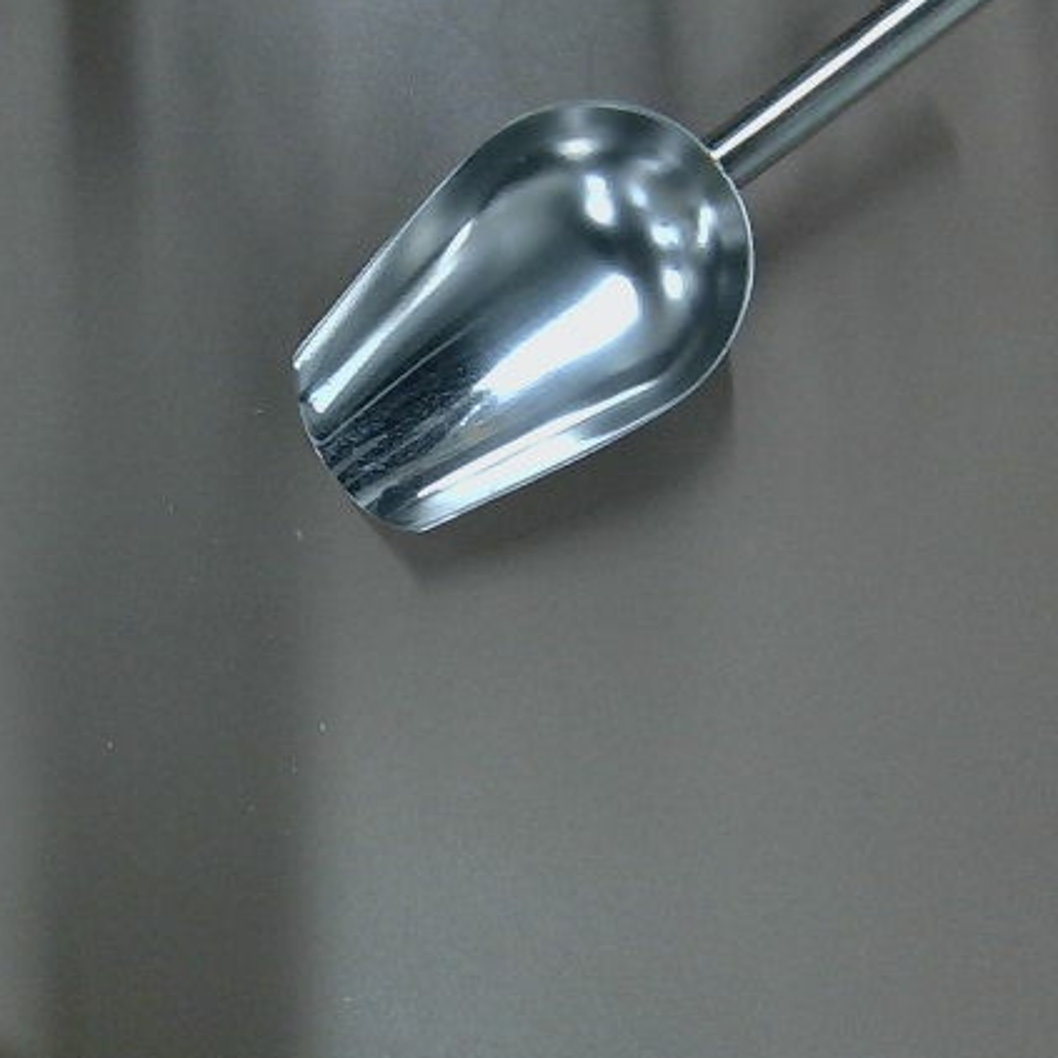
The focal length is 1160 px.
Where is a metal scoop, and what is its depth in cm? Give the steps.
Pixel: (541, 318)
Edge pixels: (591, 103), (740, 326)
Span in pixels = √((740 − 591)² + (326 − 103)²) = 268 px
Actual span ≈ 7.8 cm
Distance = focal length × actual span ÷ span in pixels = 1160 × 7.8 ÷ 268 = 33.8 cm
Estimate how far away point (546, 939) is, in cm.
36.4
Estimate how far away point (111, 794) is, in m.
0.377
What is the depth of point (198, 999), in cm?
37.1
